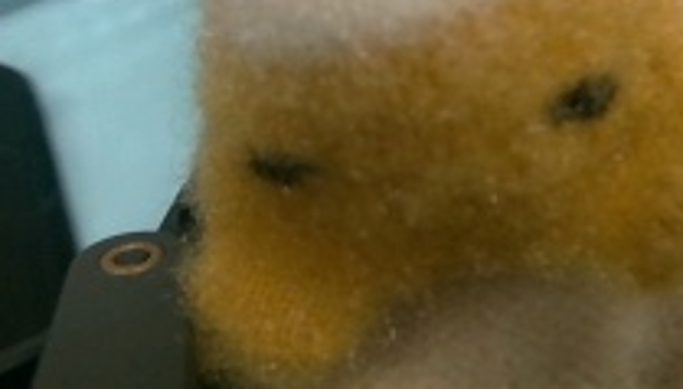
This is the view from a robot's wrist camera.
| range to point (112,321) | 7 cm |
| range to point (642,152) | 6 cm |
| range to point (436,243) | 6 cm |
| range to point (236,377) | 7 cm |
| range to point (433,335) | 7 cm |
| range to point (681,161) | 6 cm |
